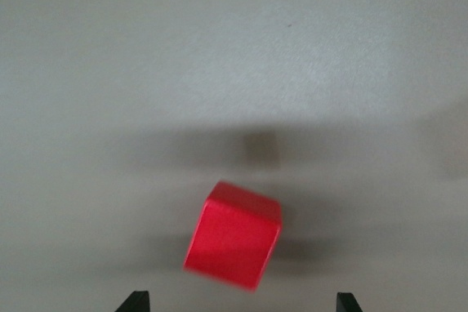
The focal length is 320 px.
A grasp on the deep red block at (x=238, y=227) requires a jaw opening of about 5 centimetres.
